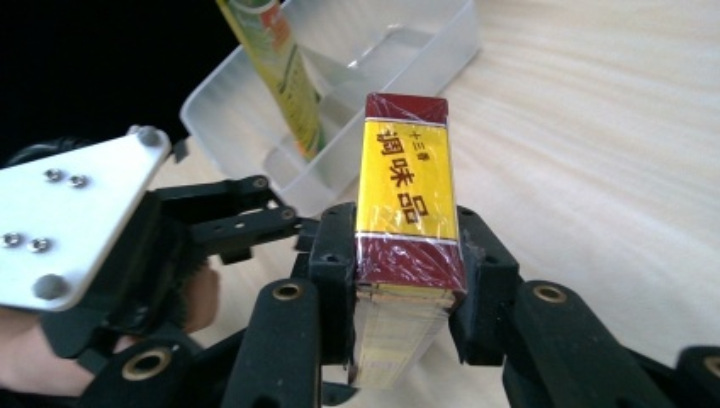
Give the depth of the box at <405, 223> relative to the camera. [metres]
Roughly 0.082 metres.
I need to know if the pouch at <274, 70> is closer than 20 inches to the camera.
yes
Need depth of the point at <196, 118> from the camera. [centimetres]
32.3 centimetres or so.
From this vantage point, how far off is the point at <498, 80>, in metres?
I'd say 0.286 metres.
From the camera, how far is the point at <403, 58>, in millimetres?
Close to 361 millimetres.
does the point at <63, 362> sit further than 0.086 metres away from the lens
yes
